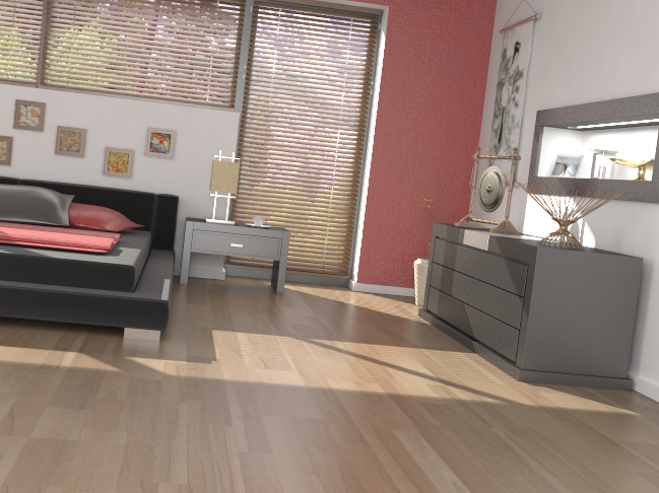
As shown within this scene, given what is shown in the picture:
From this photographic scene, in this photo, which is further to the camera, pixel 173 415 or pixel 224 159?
pixel 224 159

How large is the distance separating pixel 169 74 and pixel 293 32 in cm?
97

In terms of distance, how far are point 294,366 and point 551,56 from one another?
2856mm

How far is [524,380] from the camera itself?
407 centimetres

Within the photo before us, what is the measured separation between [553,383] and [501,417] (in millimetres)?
828

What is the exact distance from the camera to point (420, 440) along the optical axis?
2912mm

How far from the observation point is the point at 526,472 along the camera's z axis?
271 centimetres

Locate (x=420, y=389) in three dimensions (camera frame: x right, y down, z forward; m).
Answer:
(0.37, 0.58, 3.67)

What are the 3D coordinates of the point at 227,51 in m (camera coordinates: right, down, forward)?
(-0.75, -1.44, 6.58)

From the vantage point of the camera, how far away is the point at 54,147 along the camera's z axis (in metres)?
6.17

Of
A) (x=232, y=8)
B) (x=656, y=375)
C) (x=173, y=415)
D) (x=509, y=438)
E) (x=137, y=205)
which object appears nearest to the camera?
(x=173, y=415)

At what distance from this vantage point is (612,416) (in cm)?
360

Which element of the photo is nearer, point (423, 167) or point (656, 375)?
point (656, 375)

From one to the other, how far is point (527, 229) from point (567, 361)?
168cm

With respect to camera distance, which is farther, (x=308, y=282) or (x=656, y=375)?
(x=308, y=282)

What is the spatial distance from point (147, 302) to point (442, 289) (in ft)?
6.76

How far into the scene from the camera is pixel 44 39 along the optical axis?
6.35m

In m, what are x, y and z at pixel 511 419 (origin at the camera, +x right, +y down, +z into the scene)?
(0.67, 0.63, 3.34)

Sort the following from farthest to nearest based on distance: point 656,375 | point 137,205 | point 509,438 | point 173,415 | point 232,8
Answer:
point 232,8 > point 137,205 > point 656,375 > point 509,438 > point 173,415

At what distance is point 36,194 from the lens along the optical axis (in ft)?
18.0

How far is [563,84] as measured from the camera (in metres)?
5.35

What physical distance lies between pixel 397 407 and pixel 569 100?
2650 millimetres

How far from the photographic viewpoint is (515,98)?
6.05 meters
